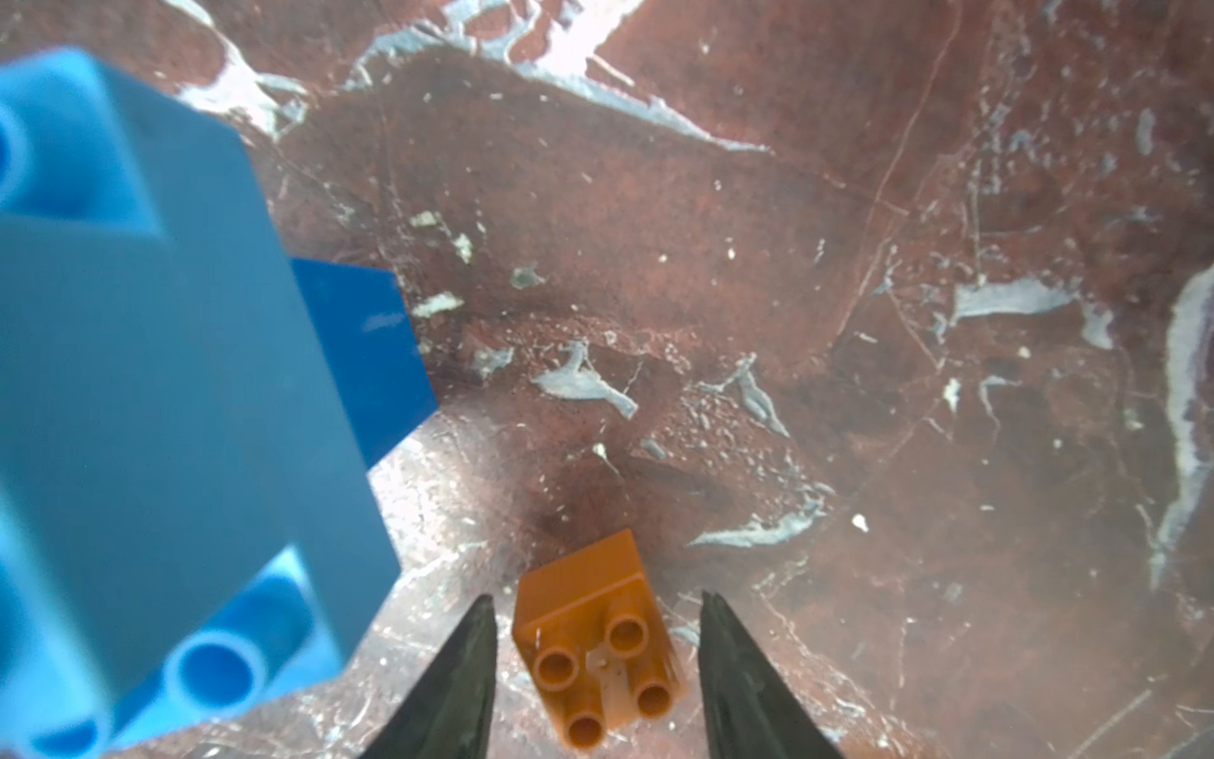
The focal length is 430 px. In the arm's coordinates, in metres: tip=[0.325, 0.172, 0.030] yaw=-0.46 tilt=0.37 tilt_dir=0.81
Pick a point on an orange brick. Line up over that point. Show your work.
Orange brick: pixel (592, 639)
Spot straight below the gripper: (599, 616)
Error right in the image ≈ -0.003 m
Error up in the image ≈ -0.001 m
Image right, in the arm's axes = (cos(yaw), sin(yaw)) = (cos(-0.46), sin(-0.46)) = (0.896, -0.444)
Image up, in the arm's axes = (-sin(yaw), cos(yaw)) = (0.444, 0.896)
Move = error right * image right + error up * image up = -0.003 * (0.896, -0.444) + (-0.001) * (0.444, 0.896) = (-0.003, 0.000) m
Target = tip + move = (0.325, 0.172) + (-0.003, 0.000) = (0.322, 0.172) m
Length of the move = sqrt((-0.003)^2 + 0.000^2) = 0.003 m
Already lined up (within 0.02 m)? 0.003 < 0.02, so yes
